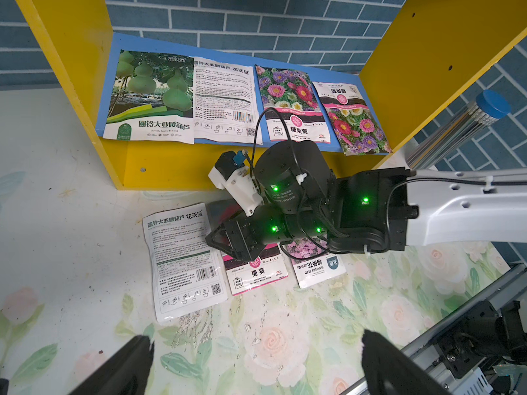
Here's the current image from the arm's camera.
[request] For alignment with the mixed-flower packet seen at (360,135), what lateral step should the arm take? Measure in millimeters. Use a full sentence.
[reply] Measured left/right from the fingertips, the mixed-flower packet seen at (360,135) sits 197 mm to the right.
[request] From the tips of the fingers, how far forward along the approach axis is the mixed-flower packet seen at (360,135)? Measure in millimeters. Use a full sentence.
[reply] In the pointing direction, the distance still to close between the jaws and the mixed-flower packet seen at (360,135) is 369 mm.
